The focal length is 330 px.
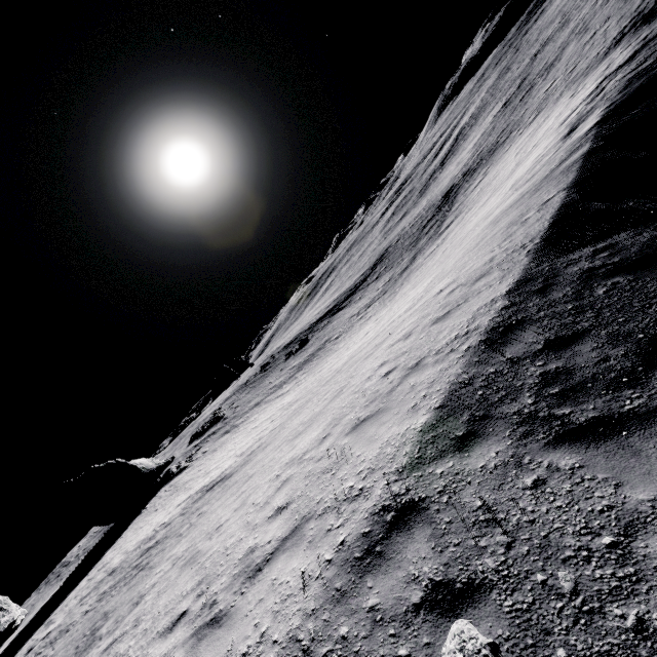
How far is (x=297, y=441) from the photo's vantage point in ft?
32.7

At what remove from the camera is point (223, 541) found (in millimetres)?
7484

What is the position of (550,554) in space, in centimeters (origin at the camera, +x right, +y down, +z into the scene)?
(202, 206, 298)

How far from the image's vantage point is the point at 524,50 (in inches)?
2347

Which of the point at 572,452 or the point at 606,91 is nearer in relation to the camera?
the point at 572,452

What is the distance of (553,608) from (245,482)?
982cm

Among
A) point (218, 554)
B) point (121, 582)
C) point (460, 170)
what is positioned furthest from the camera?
point (460, 170)

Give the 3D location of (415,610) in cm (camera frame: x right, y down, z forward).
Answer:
(84, 274, 319)

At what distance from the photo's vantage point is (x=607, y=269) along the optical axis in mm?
6414

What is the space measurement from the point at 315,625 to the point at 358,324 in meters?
29.7

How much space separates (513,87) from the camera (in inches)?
1982

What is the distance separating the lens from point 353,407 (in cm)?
850

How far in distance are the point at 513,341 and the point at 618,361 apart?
5.27 feet

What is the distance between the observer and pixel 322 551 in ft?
14.6

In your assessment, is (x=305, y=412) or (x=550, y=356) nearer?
(x=550, y=356)

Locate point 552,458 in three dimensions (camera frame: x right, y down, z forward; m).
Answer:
(2.59, 1.50, 3.79)

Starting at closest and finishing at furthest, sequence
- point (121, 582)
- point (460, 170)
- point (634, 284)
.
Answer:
point (634, 284), point (121, 582), point (460, 170)

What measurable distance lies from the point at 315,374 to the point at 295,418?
11414 millimetres

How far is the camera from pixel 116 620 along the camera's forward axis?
9.26 meters

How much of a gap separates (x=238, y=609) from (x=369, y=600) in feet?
8.06

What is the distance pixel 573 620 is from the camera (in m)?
2.55

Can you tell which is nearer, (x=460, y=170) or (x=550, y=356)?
(x=550, y=356)

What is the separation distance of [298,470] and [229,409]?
1433 inches
